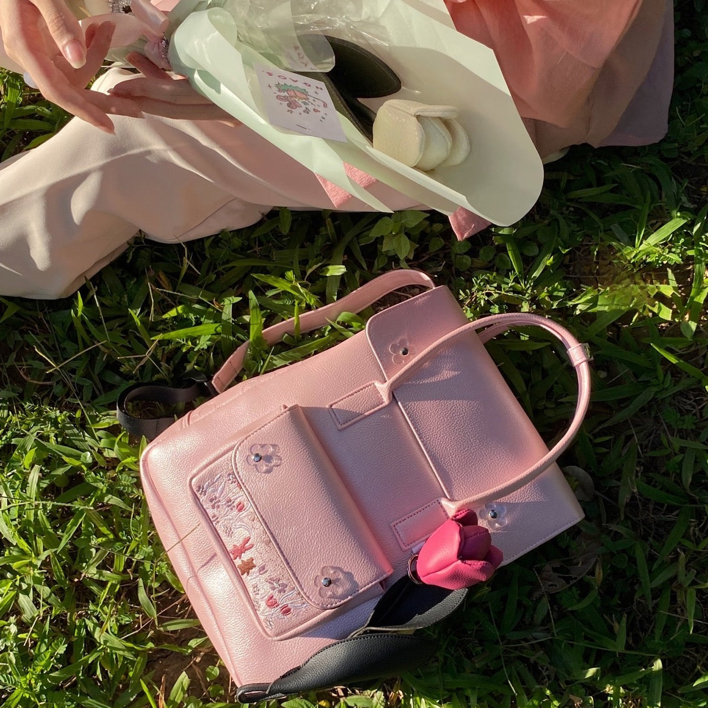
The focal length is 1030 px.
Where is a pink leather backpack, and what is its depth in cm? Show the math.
Position in the image: (353, 490)
Opposite edges: (193, 603), (568, 334)
Apparent size = √((568 - 193)² + (603 - 334)²) = 462 px
Real size ≈ 44.1 cm
Distance from the camera = focal length · real size / apparent size = 1030 · 44.1 / 462 = 98.3 cm
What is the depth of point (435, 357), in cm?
99.8
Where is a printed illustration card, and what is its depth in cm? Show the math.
Position in the image: (298, 103)
Opposite edges: (253, 67), (346, 139)
Apparent size = √((346 - 253)² + (139 - 67)²) = 118 px
Real size ≈ 9.1 cm
Distance from the camera = focal length · real size / apparent size = 1030 · 9.1 / 118 = 79.4 cm
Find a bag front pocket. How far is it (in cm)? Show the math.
Position in the image: (290, 526)
Opposite edges: (247, 435), (328, 609)
Apparent size = √((328 - 247)² + (609 - 435)²) = 192 px
Real size ≈ 18.0 cm
Distance from the camera = focal length · real size / apparent size = 1030 · 18.0 / 192 = 96.6 cm
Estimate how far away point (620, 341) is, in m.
1.123
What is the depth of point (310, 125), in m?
0.793
